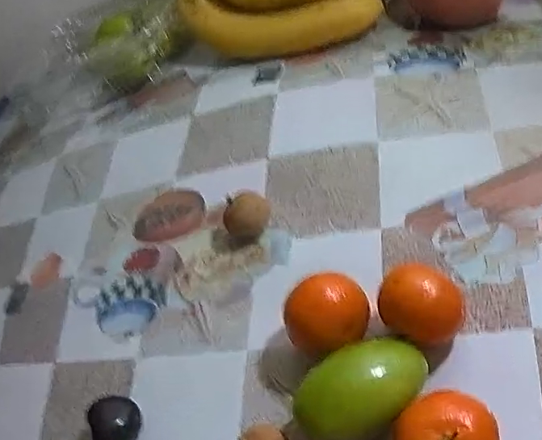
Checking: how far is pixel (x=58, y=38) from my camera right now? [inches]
19.7 in

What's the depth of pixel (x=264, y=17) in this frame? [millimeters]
361 mm

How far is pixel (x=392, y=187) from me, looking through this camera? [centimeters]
25.9 cm

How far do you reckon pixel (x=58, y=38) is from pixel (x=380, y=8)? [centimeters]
36.0 cm

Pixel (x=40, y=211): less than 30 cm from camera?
No

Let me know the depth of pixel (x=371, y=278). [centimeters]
23.1 cm

